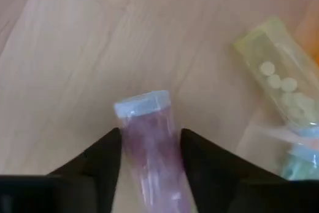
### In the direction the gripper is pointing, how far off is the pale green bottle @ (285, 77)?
~1.0 cm

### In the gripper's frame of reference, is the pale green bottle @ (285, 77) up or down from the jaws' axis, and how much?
3.2 cm up

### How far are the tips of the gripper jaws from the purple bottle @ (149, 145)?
~0.8 cm

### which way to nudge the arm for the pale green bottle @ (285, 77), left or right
right

